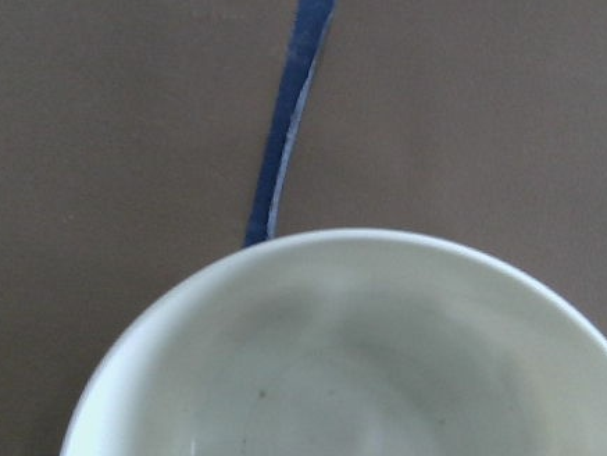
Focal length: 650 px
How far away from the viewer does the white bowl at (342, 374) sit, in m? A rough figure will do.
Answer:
0.17 metres
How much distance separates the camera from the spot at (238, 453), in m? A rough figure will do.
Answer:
0.17 metres
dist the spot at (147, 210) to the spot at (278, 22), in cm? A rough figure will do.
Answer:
6 centimetres
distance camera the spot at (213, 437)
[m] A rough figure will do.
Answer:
0.17 metres
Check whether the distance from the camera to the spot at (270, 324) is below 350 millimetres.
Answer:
Yes
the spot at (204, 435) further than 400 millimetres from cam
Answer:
No
